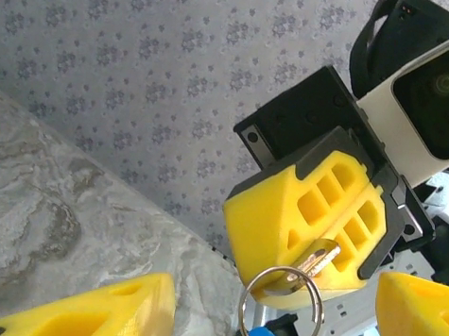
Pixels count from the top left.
The Euclidean distance from the gripper fingertips to the metal key at pixel column 314, row 261 is 0.03 m.
